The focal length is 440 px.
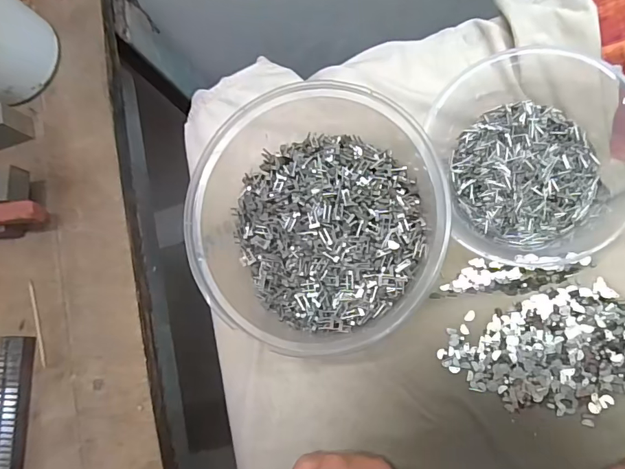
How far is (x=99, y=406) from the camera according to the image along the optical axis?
0.959 feet

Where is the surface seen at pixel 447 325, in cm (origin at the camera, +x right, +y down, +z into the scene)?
(8.5, 5.7, 26.5)

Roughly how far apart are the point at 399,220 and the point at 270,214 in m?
0.075

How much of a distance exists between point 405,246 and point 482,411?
0.365ft

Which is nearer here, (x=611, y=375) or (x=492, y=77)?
(x=611, y=375)

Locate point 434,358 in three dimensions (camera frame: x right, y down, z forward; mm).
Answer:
(76, 77, 262)

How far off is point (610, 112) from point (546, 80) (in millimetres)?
44

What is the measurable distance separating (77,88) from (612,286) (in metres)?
0.380

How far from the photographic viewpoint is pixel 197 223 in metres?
0.254

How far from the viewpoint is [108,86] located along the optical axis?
33.8 cm

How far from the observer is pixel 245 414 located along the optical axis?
29.8 cm

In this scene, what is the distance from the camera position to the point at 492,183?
265mm

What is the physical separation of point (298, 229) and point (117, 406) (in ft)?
0.533

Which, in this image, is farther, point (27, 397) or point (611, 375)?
point (27, 397)

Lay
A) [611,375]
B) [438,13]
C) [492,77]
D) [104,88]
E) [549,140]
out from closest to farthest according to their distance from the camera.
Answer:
[611,375], [549,140], [492,77], [104,88], [438,13]

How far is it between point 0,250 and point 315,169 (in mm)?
230

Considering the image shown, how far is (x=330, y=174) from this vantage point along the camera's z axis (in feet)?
0.849

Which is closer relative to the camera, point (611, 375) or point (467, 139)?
point (611, 375)

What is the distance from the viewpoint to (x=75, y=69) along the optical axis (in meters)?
0.345

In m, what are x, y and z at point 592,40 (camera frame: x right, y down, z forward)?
(0.168, -0.116, 0.255)

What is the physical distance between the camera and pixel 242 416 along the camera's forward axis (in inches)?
11.79

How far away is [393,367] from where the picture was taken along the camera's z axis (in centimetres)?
26.9

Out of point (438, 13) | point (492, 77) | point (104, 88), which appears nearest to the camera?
point (492, 77)
